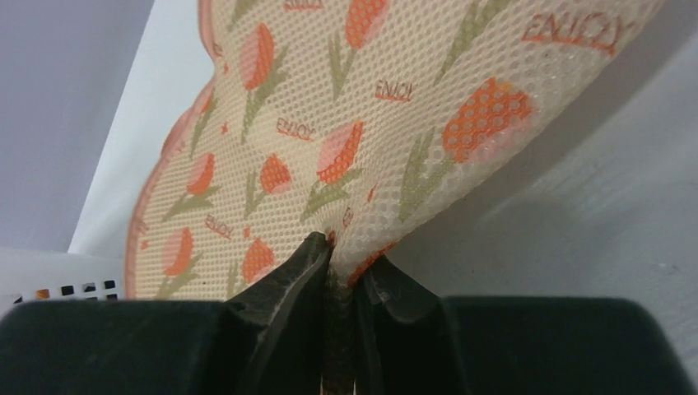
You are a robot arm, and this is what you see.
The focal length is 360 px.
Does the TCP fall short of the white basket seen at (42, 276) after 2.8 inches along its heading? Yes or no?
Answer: No.
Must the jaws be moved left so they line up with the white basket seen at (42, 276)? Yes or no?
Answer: Yes.
